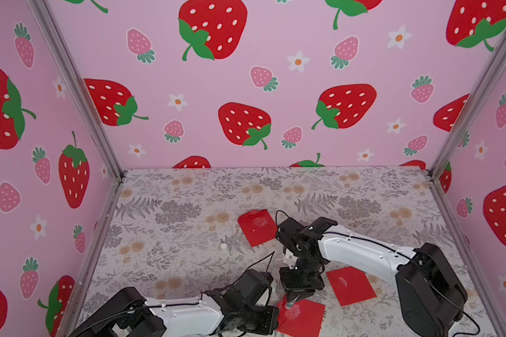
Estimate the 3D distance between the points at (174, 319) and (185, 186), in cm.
73.7
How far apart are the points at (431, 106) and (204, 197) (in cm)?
80.2
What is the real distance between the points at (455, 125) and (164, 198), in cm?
101.7
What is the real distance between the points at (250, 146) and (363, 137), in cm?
39.6
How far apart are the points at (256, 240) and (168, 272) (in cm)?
28.0
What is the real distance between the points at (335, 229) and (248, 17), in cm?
60.7
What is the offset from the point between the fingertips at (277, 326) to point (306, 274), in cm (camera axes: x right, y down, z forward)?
6.3, -15.9, -10.8
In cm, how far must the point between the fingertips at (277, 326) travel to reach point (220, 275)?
22.1
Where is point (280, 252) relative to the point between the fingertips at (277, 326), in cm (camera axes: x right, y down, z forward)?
1.8, -17.1, 15.3
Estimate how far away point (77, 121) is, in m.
1.041
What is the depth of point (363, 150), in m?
1.214
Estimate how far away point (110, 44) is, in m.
0.908
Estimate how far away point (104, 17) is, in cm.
85.3
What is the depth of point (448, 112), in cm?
108.2
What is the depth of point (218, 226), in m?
1.090
